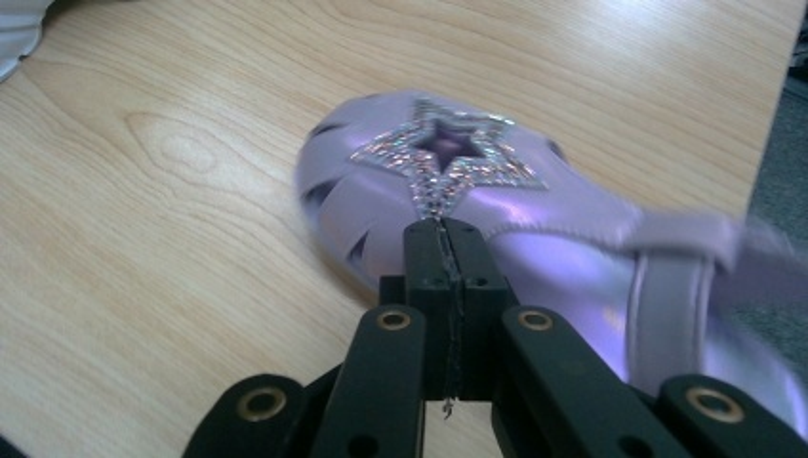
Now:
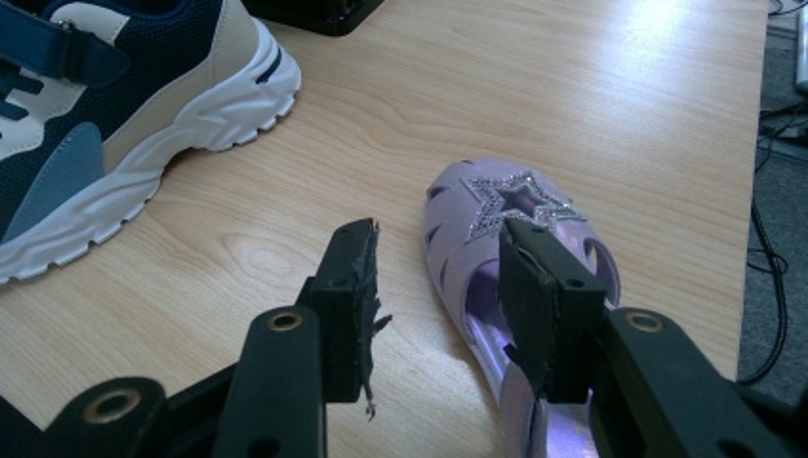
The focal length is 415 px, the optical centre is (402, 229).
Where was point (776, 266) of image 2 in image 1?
hidden
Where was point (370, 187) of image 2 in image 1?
[321, 68]
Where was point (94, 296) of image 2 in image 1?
out of view
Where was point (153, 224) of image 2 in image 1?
[32, 90]
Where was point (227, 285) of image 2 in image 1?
[130, 177]
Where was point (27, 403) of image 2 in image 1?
out of view
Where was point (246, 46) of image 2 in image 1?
out of view
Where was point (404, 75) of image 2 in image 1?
out of view
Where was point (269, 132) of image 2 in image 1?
out of view
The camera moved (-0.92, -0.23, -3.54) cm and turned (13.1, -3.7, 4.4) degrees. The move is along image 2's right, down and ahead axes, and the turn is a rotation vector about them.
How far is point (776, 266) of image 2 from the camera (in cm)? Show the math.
Same point in image 1: hidden, so can't triangulate
Depth ≈ 85.0 cm
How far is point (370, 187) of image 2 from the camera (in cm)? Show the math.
Same point in image 1: (321, 68)
Lens distortion: small
Without the rotation = (321, 68) rotated by (-13.1, 3.7, -4.4) degrees = (345, 176)
Shift in x = 345 - 370 = -25 px
Pixels from centre = 345 - 402 = -57 px
Depth = (focal length × move right - pixels from centre × move ahead) / shift = (415 × (-0.92) - (-57) × (-3.54)) / (-25) = (-381.8 - 201.78) / (-25) = -583.58 / (-25) = 23.3 cm
